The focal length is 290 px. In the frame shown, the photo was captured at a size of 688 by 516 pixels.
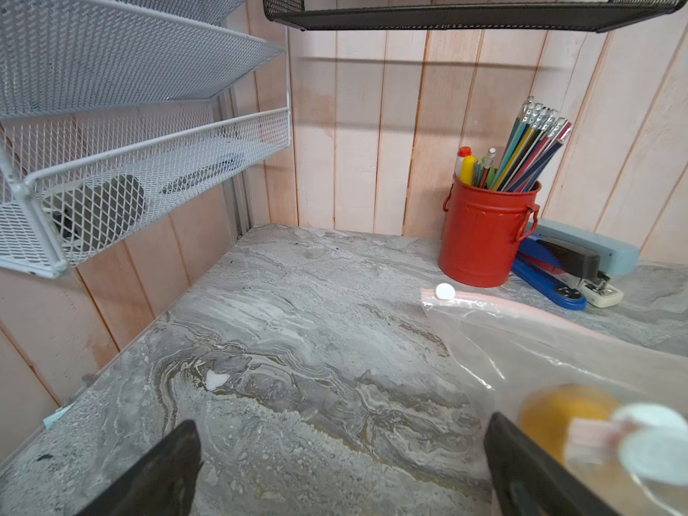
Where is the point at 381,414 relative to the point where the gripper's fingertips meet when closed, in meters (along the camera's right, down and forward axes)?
(0.030, 0.062, 0.128)

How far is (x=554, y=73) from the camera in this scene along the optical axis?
35.9cm

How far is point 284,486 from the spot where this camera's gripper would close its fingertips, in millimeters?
128

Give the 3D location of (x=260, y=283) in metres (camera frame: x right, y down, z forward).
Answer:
(-0.105, 0.030, 0.363)

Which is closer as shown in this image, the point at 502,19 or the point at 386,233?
the point at 502,19

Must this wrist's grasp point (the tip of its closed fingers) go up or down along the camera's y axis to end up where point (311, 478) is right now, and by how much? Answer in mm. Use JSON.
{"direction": "down", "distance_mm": 83}

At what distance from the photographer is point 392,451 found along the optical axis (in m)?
0.200

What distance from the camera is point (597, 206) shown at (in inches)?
16.12

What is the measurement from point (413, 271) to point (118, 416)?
12.89 inches

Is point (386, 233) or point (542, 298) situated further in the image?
point (386, 233)

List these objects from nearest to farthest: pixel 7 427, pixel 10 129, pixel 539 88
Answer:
1. pixel 10 129
2. pixel 7 427
3. pixel 539 88

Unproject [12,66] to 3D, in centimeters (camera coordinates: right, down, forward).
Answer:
(-19.4, -10.5, 17.0)

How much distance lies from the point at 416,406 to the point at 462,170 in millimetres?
238

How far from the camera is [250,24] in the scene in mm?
392

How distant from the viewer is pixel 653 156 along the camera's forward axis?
1.227ft

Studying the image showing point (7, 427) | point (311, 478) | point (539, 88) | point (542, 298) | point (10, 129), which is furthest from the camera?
point (539, 88)

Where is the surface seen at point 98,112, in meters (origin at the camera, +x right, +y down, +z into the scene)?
(-0.226, -0.125, 0.267)

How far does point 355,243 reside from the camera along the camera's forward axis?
45.0cm

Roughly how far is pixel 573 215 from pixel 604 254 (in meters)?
0.131

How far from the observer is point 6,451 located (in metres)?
0.225

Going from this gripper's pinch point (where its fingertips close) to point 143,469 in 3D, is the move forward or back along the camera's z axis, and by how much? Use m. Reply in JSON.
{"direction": "back", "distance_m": 0.023}

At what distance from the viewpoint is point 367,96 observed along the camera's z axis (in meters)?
0.405

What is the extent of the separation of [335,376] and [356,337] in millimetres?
47

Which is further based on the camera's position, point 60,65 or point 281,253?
point 281,253

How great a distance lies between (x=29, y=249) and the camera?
154mm

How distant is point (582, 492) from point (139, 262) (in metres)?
0.421

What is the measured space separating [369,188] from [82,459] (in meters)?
0.414
